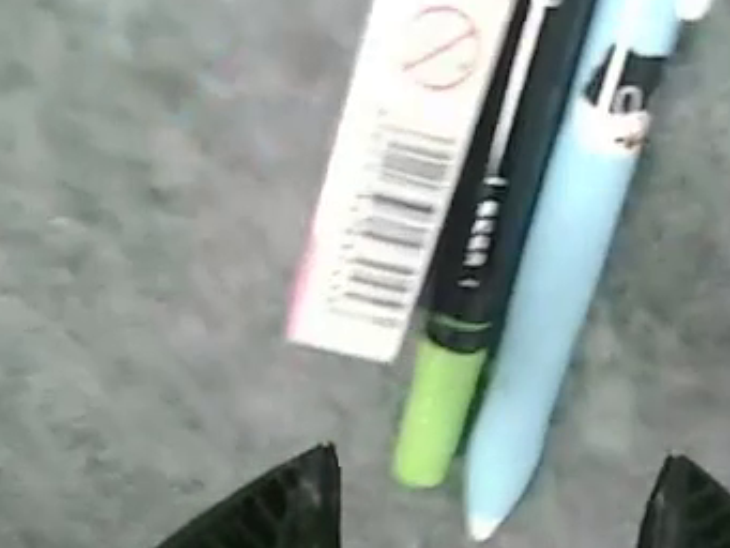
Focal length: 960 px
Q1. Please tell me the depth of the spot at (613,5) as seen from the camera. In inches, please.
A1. around 4.7in

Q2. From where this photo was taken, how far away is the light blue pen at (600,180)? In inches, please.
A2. around 5.0in

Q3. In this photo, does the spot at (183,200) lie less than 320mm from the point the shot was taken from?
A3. yes

